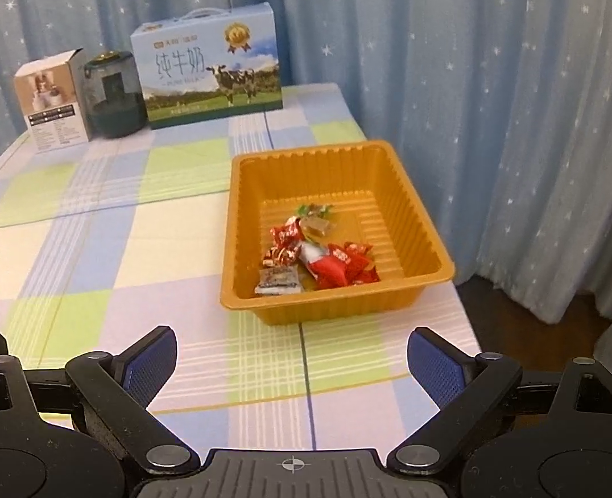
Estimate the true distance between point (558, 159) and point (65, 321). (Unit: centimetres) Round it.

About 116 centimetres apart.

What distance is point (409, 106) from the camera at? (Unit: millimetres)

Depth: 984 millimetres.

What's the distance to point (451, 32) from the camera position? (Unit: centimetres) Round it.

Around 83 centimetres.

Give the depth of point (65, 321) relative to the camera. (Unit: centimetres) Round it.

Its depth is about 44 centimetres.

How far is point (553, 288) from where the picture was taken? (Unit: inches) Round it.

47 inches, roughly.

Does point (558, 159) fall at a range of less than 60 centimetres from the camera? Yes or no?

no

